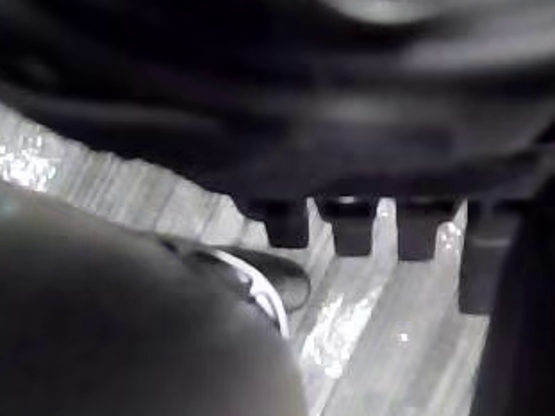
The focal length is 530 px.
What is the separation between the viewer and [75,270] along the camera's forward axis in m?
0.101

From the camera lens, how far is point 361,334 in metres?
0.603

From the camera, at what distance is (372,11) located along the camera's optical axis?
0.042 meters

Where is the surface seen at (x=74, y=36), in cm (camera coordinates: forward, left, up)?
(4.9, 1.6, 1.3)

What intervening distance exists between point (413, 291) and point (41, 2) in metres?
0.596

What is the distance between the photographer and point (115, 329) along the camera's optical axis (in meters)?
0.110

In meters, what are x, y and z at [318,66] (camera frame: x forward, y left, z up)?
(0.045, -0.004, 0.011)

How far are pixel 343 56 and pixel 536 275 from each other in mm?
25

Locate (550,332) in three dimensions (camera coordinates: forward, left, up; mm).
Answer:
(42, -24, -11)

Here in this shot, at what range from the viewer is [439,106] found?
0.045 metres

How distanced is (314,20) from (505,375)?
0.037 m

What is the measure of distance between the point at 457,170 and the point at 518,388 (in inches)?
0.87

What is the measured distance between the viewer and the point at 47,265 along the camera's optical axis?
0.099m

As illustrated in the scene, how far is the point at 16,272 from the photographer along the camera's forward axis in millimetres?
94

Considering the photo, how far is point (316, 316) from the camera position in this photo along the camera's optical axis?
600 millimetres

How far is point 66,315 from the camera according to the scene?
0.310ft

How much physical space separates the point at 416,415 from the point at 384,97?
25.34 inches

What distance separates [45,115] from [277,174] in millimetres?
24
